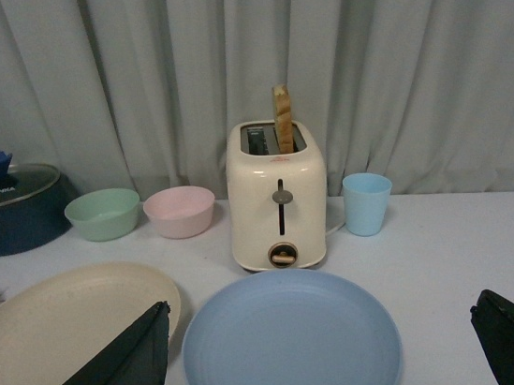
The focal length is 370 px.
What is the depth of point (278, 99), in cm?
48.7
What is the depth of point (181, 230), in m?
0.601
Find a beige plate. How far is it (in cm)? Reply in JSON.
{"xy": [65, 333], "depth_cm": 43.1}
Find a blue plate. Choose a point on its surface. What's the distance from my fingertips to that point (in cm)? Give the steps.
Where the fingertips would meet: pixel (305, 303), depth ≈ 10.0 cm
Blue plate: pixel (292, 350), depth ≈ 40.2 cm
Ahead = object depth − fingertip depth = 40.2 − 10.0 = 30.2 cm
Right of the fingertips ≈ 1.0 cm
Down from the fingertips ≈ 11.9 cm
Total distance = √(ahead² + right² + down²) = √(30.2² + 1.0² + 11.9²) = 32.5 cm
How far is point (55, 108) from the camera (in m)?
0.593
